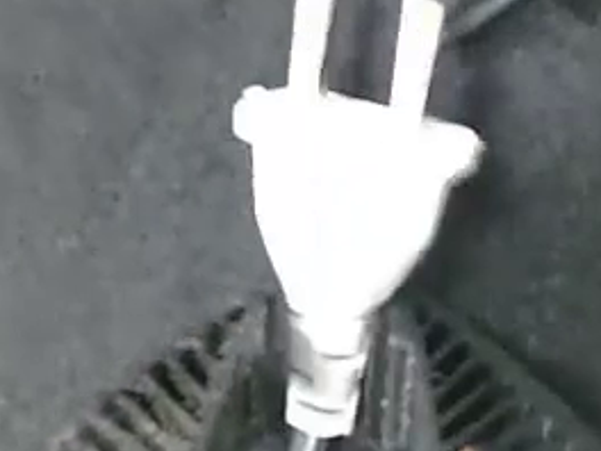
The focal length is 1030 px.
Prompt: How far off is the spot at x=415, y=64 from whoever took this picture in inches?
Response: 4.1 inches.

Prompt: What's the depth of the spot at x=5, y=87 in this frame in inches?
Response: 4.8 inches.

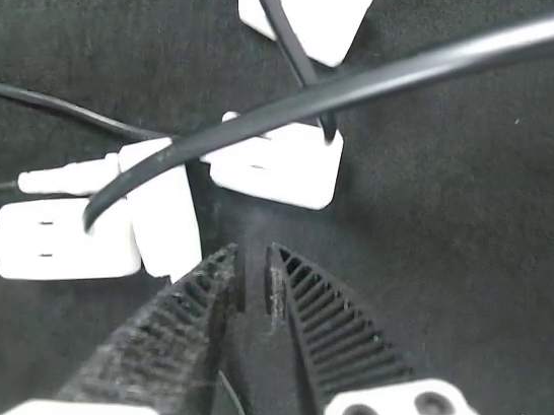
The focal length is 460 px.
Prompt: How far off is the white block at x=279, y=163 from whoever took this picture in inches?
Response: 6.7 inches.

Prompt: What's the depth of the white outlet socket at x=54, y=244 in this frame in inches?
Response: 6.5 inches.

